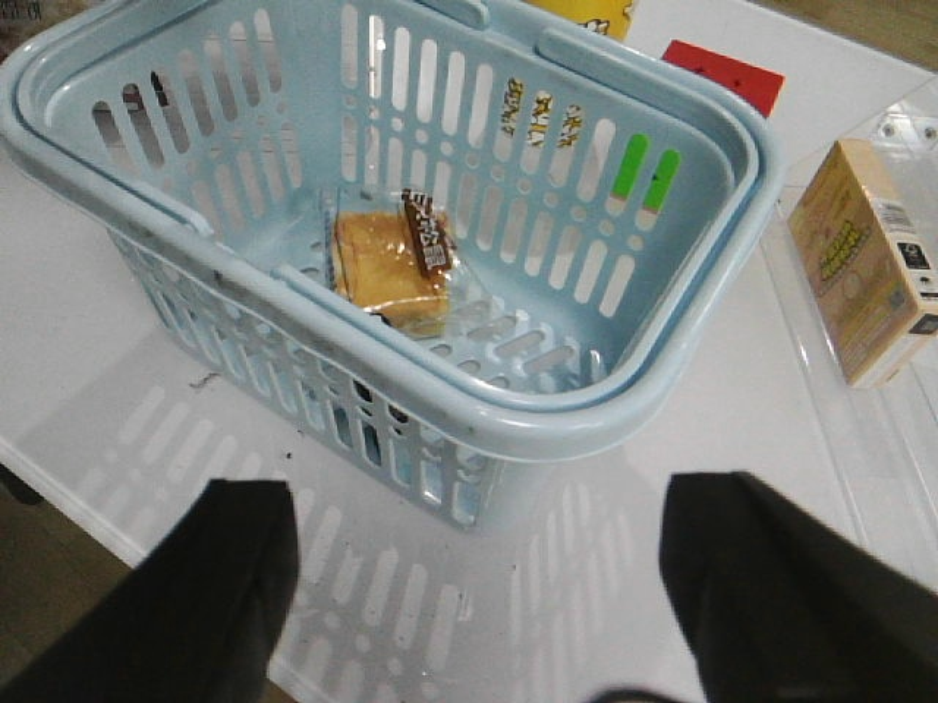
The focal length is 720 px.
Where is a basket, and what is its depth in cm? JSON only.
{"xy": [607, 183], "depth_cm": 40.2}
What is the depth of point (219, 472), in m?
0.413
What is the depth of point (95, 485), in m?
0.402
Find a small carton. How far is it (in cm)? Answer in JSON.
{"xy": [871, 271], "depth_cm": 46.2}
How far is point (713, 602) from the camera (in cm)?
9.3
